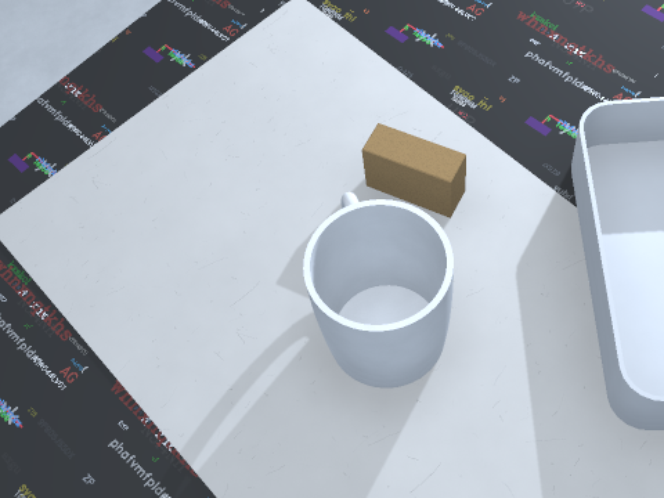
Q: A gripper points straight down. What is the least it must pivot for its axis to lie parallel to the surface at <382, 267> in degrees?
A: 5 degrees
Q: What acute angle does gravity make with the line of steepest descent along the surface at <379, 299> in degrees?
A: 90 degrees
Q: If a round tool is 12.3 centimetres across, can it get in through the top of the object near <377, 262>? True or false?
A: false
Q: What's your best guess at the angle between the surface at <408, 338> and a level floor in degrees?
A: 89 degrees
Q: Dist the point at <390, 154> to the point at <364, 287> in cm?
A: 9.9 centimetres
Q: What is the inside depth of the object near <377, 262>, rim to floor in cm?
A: 10.3 centimetres
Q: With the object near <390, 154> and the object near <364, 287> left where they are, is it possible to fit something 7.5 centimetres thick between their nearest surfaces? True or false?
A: false
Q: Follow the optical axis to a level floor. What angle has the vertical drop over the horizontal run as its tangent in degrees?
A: 60 degrees
